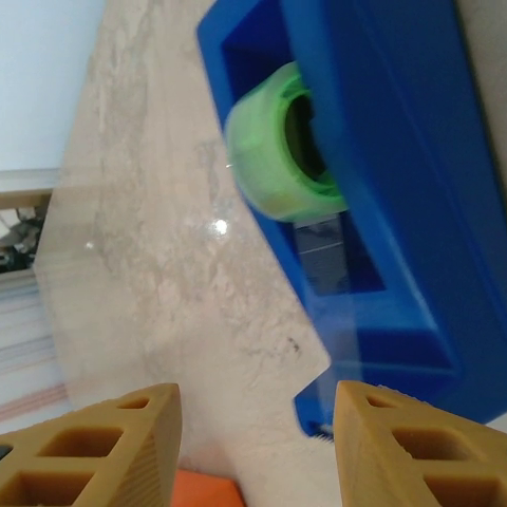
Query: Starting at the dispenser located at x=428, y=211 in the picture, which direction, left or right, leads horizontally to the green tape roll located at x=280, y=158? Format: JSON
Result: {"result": "left"}
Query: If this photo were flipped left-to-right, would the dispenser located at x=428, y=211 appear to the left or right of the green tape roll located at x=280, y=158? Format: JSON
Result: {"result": "left"}
